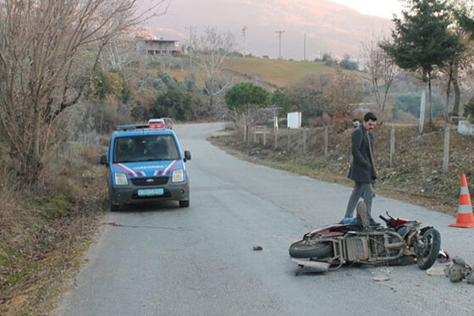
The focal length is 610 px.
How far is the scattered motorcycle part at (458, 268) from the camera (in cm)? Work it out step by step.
Edge pixels: (464, 260), (449, 280)
Actual span: about 27.0 cm
Span in the image = sqrt((464 - 449)^2 + (280 - 260)^2) = 25 px
Depth = focal length * actual span / span in the image = 610 * 27.0 / 25 = 658.8 cm
